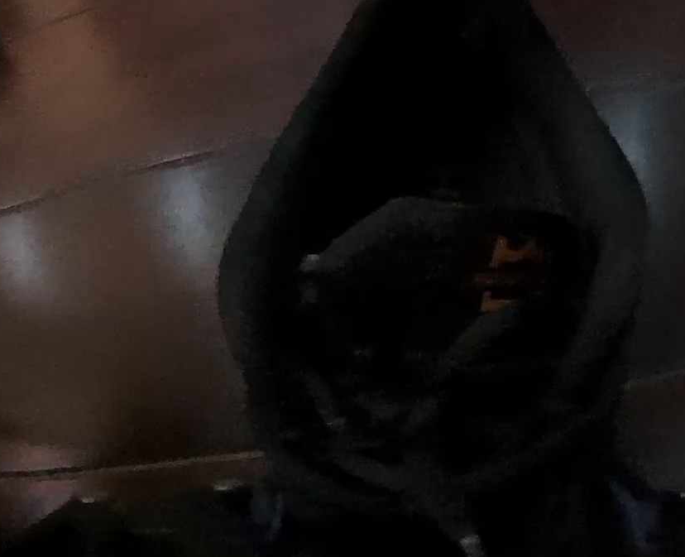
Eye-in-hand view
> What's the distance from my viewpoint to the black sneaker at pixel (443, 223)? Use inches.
4.0 inches.
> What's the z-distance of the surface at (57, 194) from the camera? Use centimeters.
25.3 centimeters.
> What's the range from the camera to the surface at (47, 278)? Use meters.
0.240 meters.
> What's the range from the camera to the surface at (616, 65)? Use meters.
0.230 meters.
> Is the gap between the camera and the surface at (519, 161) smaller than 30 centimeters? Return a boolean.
True
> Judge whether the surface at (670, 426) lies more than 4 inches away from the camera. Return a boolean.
True
